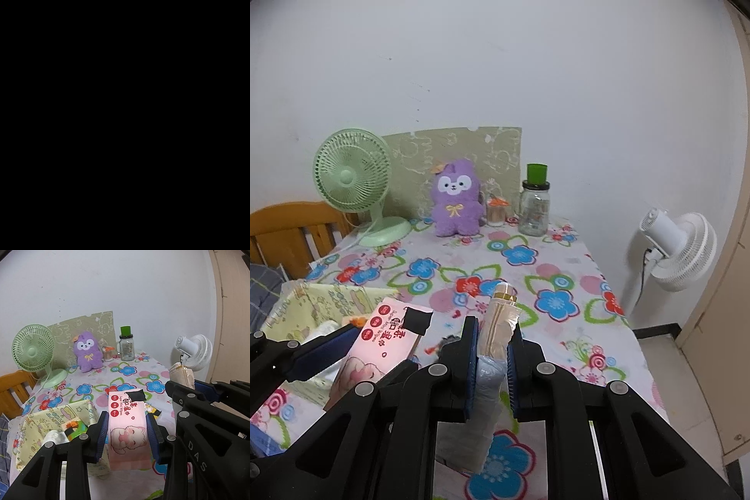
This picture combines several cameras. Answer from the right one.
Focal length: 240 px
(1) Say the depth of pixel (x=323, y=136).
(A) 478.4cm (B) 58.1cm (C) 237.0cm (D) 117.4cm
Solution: B
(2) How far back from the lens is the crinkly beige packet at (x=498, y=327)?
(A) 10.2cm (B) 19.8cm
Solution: A
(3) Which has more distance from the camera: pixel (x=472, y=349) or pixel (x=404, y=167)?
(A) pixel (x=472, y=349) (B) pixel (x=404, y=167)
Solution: B
